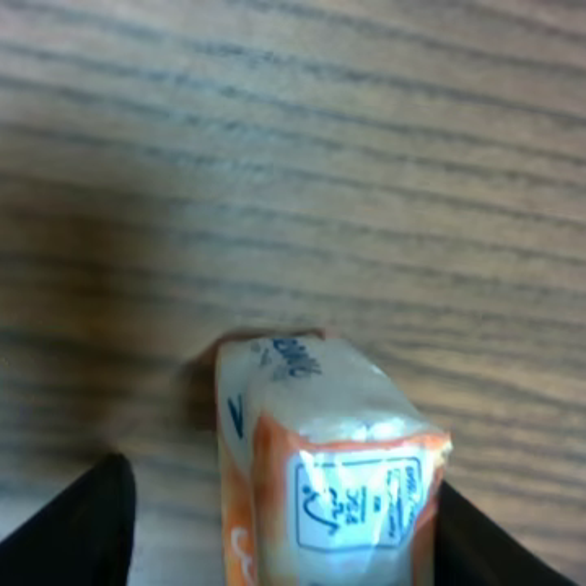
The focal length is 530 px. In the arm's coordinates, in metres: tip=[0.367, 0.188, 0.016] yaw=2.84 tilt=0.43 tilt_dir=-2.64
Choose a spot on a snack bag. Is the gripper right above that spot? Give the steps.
Snack bag: pixel (332, 453)
Spot straight below the gripper: (267, 483)
Gap right in the image ≈ 0.000 m
Gap up in the image ≈ 0.017 m
Image right, in the arm's axes = (cos(yaw), sin(yaw)) = (cos(2.84), sin(2.84)) = (-0.955, 0.297)
Image up, in the arm's axes = (-sin(yaw), cos(yaw)) = (-0.297, -0.955)
Move = gap right · image right + gap up · image up = 0.000 · (-0.955, 0.297) + 0.017 · (-0.297, -0.955) = (-0.005, -0.016) m
Target = tip + move = (0.367, 0.188) + (-0.005, -0.016) = (0.362, 0.172) m
Length of the move = √((-0.005)² + (-0.016)²) = 0.017 m
Lined up (within 0.02 m)? 0.017 < 0.02, so yes
